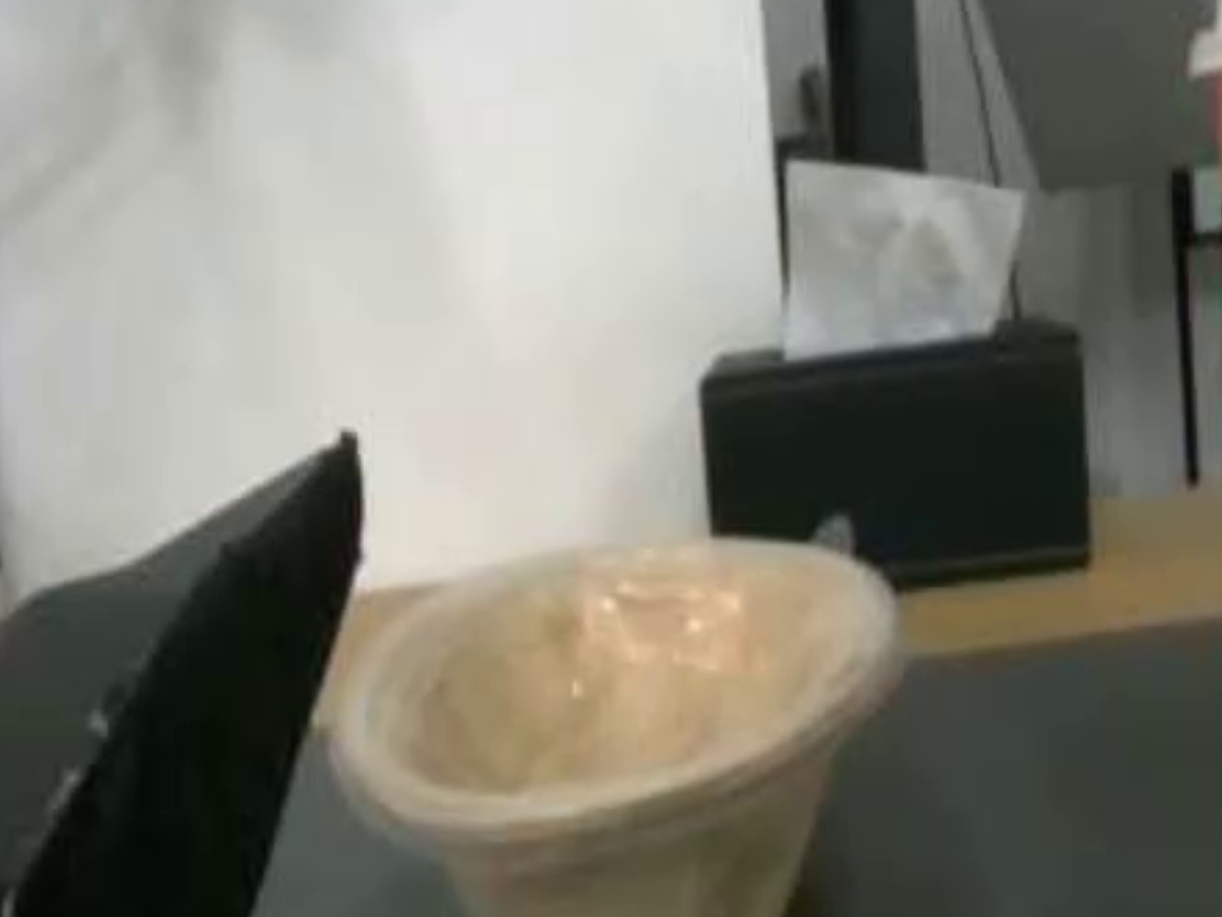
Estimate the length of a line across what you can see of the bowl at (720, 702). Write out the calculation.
Real size ≈ 14.8 cm
Edges: (454, 899), (885, 581)
Size in the image = √((885 − 454)² + (899 − 581)²) = 536 px
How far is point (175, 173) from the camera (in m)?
0.849
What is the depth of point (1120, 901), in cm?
36.9
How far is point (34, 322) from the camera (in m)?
0.862
